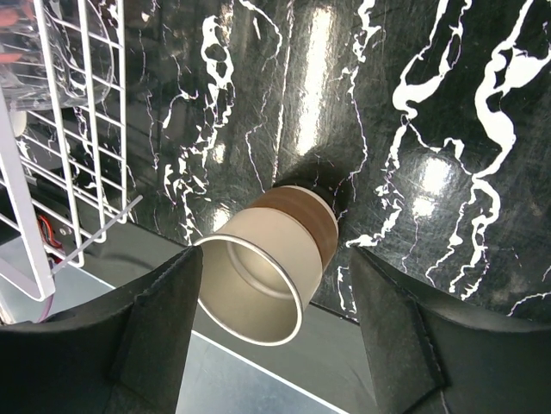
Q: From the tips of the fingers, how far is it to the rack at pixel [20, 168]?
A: Around 15.5 cm.
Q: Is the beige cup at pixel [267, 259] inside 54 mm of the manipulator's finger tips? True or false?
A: True.
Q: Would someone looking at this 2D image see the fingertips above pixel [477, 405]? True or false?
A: True.
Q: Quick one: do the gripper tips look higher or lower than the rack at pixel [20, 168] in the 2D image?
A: Lower.
